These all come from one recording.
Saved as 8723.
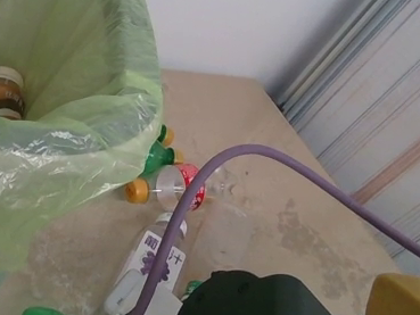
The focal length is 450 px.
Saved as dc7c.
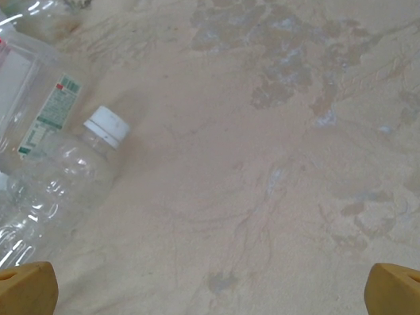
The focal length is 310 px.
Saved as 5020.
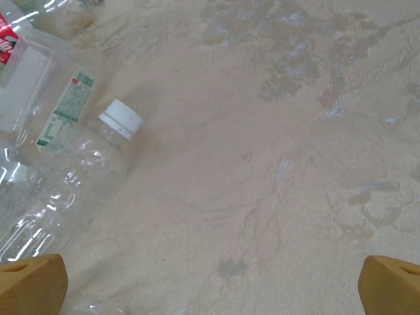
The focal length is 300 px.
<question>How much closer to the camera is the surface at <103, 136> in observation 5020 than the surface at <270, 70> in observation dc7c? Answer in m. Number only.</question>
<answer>0.054</answer>
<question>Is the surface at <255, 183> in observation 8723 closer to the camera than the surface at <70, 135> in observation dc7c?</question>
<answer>No.</answer>
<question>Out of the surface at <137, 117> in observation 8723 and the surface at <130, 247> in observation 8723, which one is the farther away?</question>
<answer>surface at <130, 247> in observation 8723</answer>
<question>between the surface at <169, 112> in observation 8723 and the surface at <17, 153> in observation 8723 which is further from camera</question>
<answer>surface at <169, 112> in observation 8723</answer>
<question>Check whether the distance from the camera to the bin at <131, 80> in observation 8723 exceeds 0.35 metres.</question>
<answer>No.</answer>
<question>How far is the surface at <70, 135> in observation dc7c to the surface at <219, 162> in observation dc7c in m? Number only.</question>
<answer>0.120</answer>
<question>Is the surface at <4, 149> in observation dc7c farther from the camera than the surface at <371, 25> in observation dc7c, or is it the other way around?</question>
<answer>surface at <371, 25> in observation dc7c</answer>
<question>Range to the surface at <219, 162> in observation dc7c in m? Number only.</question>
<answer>0.267</answer>
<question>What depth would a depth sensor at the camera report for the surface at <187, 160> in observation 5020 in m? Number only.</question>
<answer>0.264</answer>
